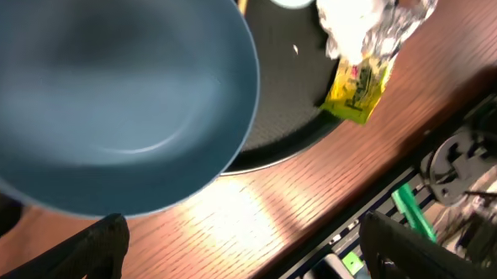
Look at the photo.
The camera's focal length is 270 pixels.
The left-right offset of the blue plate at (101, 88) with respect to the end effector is 123 mm left.
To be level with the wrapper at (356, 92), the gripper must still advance 180 mm.
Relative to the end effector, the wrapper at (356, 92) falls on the right.
